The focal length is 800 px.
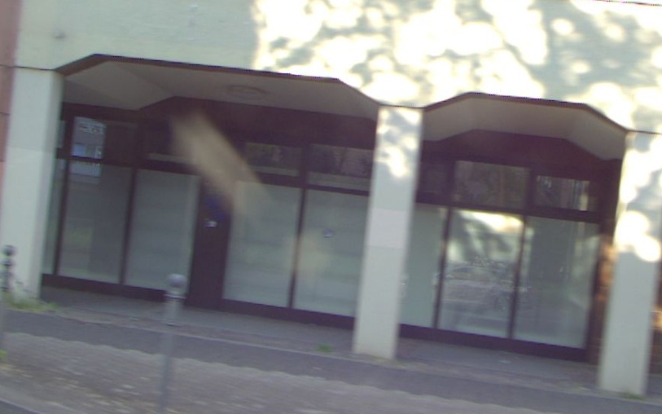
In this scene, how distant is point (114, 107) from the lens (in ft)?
44.4

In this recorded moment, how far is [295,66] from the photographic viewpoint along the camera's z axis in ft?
35.0

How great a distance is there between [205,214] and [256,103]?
7.20 ft

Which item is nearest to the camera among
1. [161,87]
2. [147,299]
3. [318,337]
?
[318,337]

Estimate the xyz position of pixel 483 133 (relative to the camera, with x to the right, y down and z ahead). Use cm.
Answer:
(245, -112, 1274)

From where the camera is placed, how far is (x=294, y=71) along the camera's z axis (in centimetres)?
1062

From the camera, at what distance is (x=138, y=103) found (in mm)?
13450

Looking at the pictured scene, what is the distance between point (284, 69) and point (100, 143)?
8889 millimetres

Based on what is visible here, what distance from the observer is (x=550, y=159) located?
12524 millimetres

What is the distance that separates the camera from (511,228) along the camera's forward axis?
1265 centimetres

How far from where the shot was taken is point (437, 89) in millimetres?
10210

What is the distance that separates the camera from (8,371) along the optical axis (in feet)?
24.5

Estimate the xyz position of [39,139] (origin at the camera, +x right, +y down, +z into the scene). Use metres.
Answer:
(-3.91, -0.85, 11.35)

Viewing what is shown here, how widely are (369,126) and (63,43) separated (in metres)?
4.69

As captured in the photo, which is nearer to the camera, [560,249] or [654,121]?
[654,121]

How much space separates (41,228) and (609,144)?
796 cm

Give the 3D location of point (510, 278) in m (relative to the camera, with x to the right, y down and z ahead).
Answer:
(2.89, 1.09, 12.60)

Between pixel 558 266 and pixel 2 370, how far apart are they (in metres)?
8.29

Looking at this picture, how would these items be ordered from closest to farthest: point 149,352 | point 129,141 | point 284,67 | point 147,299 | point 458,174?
point 149,352, point 284,67, point 147,299, point 458,174, point 129,141

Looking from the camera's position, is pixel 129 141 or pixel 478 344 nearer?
pixel 478 344

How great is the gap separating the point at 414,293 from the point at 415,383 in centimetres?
407

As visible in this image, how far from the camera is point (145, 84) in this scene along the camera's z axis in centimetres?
1270
